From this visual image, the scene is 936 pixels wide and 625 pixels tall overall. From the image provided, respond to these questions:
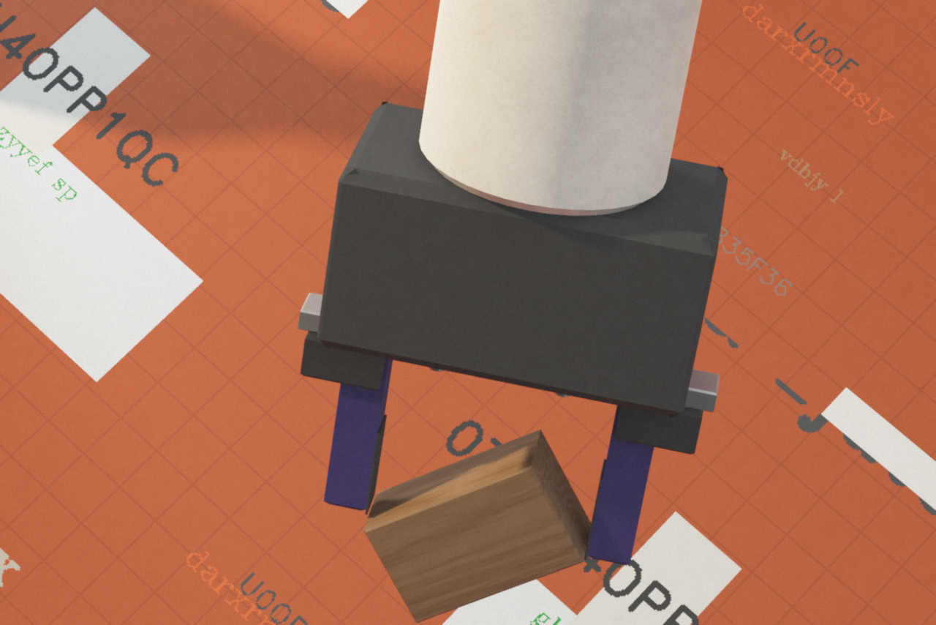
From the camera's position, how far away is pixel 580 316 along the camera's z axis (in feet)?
2.13

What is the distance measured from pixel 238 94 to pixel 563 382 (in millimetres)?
375

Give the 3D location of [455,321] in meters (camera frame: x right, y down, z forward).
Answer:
(-0.003, 0.002, 0.656)

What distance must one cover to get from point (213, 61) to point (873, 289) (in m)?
0.27

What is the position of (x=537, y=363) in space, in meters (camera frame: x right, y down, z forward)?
(0.018, 0.013, 0.657)

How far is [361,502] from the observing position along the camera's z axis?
70.8 cm

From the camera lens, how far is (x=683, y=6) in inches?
24.55

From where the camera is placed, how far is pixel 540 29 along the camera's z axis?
0.61m

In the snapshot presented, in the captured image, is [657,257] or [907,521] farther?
[907,521]

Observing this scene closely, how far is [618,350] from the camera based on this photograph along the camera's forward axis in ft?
2.14

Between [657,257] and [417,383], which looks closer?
[657,257]

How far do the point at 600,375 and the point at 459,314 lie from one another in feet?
0.13

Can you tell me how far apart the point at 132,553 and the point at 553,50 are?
0.38 metres

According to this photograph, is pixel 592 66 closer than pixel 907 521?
Yes

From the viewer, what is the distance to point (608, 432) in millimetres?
943

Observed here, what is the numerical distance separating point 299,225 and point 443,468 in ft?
0.91

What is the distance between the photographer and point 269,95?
999 millimetres

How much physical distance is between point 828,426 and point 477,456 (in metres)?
0.27

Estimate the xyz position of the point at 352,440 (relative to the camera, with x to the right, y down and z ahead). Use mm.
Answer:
(-32, 35, 700)

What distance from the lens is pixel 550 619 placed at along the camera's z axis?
3.006 feet

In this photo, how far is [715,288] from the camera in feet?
3.17
